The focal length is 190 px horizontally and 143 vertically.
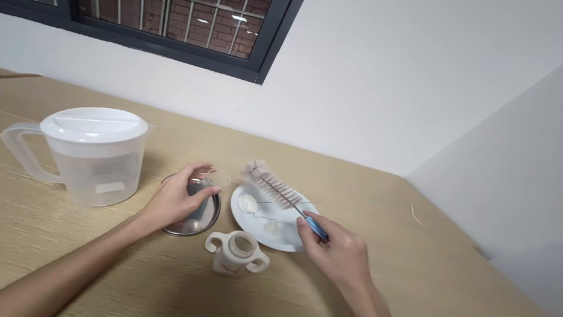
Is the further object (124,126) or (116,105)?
(116,105)

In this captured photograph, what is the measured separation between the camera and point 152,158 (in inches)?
19.20

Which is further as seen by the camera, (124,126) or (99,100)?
(99,100)

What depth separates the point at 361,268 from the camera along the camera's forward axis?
0.313 m

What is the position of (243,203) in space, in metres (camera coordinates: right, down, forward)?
(-0.086, 0.129, 0.422)

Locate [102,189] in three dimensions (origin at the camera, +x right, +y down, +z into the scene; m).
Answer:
(-0.367, 0.088, 0.326)

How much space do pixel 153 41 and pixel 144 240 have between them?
88.6 centimetres

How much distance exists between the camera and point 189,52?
0.627 metres

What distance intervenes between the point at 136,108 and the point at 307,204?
0.838 meters

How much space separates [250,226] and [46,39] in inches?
67.86

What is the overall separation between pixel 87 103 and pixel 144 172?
692 millimetres

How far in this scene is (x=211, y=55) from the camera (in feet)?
2.128

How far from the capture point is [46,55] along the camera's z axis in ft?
2.412

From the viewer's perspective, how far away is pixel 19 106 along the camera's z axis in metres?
0.576

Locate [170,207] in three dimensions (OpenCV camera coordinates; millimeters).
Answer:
(-157, 93, 250)

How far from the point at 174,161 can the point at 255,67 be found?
575mm

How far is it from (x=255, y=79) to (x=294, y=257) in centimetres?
73.5

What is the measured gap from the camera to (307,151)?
2.629ft

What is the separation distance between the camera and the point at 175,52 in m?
0.613

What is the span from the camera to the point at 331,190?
27.11 inches
